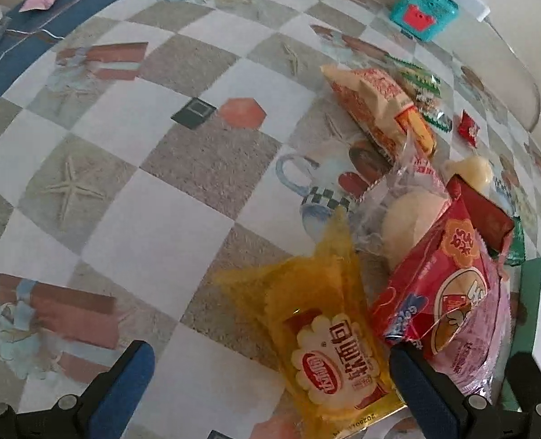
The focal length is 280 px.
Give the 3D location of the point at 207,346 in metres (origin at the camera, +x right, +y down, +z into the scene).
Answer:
(-0.032, 0.063, 0.126)

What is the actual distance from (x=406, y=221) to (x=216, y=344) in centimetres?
11.8

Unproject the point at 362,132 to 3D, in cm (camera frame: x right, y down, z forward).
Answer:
(7.0, -6.9, 19.8)

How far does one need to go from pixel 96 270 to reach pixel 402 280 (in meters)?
0.15

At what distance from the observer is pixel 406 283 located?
0.307ft

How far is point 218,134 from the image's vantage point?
0.17 metres

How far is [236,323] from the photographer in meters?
0.13

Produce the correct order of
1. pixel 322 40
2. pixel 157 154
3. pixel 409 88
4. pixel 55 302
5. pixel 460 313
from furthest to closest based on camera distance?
1. pixel 322 40
2. pixel 409 88
3. pixel 157 154
4. pixel 55 302
5. pixel 460 313

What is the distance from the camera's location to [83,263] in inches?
4.88

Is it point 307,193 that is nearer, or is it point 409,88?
point 307,193

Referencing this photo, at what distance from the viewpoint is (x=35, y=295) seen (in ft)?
0.36

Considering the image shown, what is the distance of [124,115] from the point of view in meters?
0.16

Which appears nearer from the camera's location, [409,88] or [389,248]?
[389,248]

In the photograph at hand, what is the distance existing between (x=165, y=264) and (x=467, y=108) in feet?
1.23

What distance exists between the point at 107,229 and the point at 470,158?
273mm

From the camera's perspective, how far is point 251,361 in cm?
12.9

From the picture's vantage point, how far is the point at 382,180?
14.5cm

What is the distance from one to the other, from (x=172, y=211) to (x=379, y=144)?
0.490ft

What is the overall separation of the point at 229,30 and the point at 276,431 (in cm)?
30.1

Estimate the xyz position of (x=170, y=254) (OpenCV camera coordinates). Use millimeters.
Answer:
(-52, 17, 138)

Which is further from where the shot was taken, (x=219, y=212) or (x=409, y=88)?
(x=409, y=88)

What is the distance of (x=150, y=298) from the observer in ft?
0.42

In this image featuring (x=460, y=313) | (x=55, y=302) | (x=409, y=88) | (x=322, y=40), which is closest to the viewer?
(x=460, y=313)
